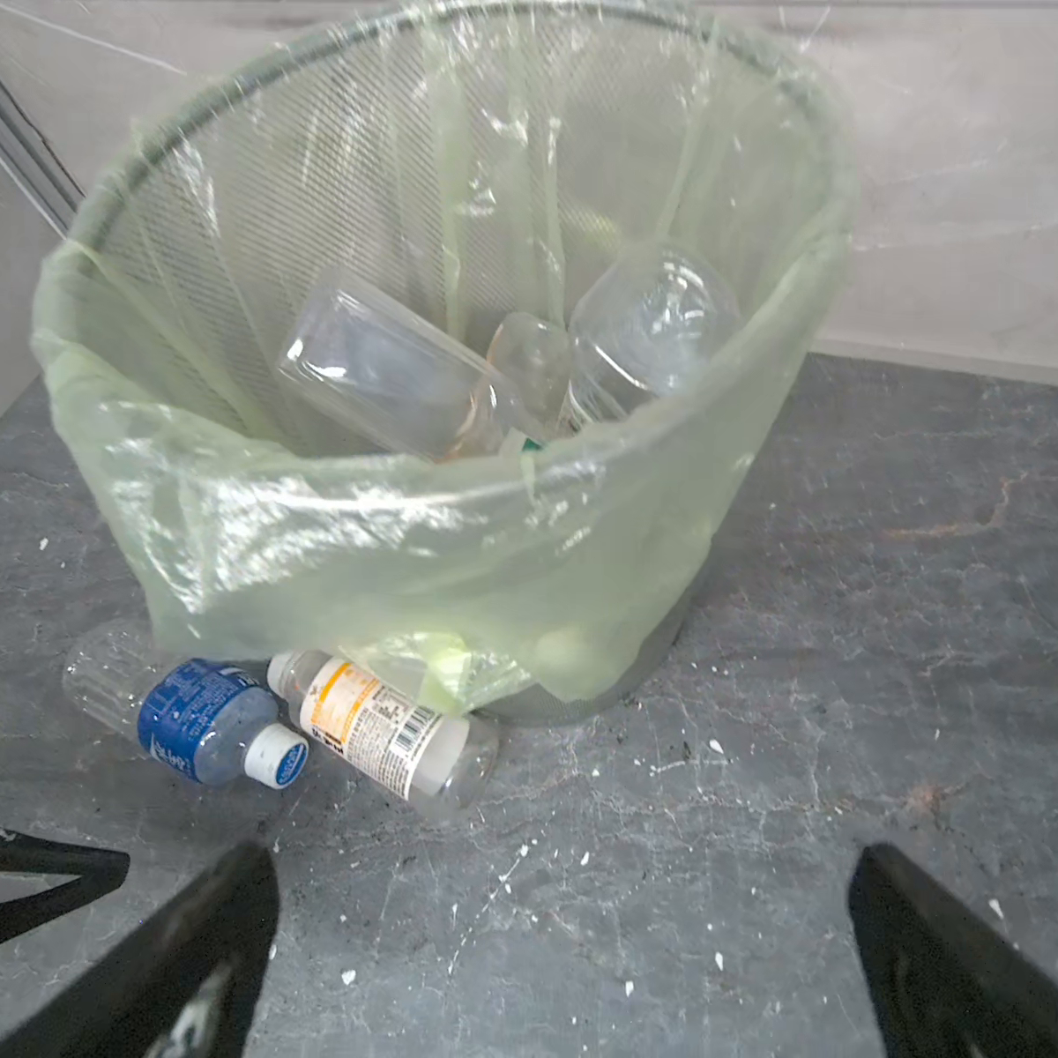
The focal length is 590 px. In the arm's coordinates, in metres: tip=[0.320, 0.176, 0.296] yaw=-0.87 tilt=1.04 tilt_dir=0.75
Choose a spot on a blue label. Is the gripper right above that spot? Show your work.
Blue label: at (200, 689)
Going straight down, the gripper lands at: (600, 917)
Offset right in the image ≈ -0.233 m
Offset up in the image ≈ 0.112 m
Image right, in the arm's axes = (cos(yaw), sin(yaw)) = (cos(-0.87), sin(-0.87)) = (0.645, -0.764)
Image up, in the arm's axes = (-sin(yaw), cos(yaw)) = (0.764, 0.645)
Move = offset right * image right + offset up * image up = -0.233 * (0.645, -0.764) + 0.112 * (0.764, 0.645) = (-0.065, 0.250) m
New position = tip + move = (0.320, 0.176) + (-0.065, 0.250) = (0.255, 0.426) m
Distance to move = sqrt((-0.065)^2 + 0.250^2) = 0.258 m
Lined up (within 0.02 m)? 0.258 >= 0.02, so no
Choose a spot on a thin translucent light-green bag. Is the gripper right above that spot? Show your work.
Thin translucent light-green bag: at (453, 148)
Going straight down, the gripper lands at: (600, 917)
Offset right in the image ≈ -0.055 m
Offset up in the image ≈ 0.304 m
Image right, in the arm's axes = (cos(yaw), sin(yaw)) = (cos(-0.87), sin(-0.87)) = (0.645, -0.764)
Image up, in the arm's axes = (-sin(yaw), cos(yaw)) = (0.764, 0.645)
Move = offset right * image right + offset up * image up = -0.055 * (0.645, -0.764) + 0.304 * (0.764, 0.645) = (0.197, 0.238) m
New position = tip + move = (0.320, 0.176) + (0.197, 0.238) = (0.517, 0.414) m
Distance to move = sqrt(0.197^2 + 0.238^2) = 0.309 m
Lined up (within 0.02 m)? 0.309 >= 0.02, so no
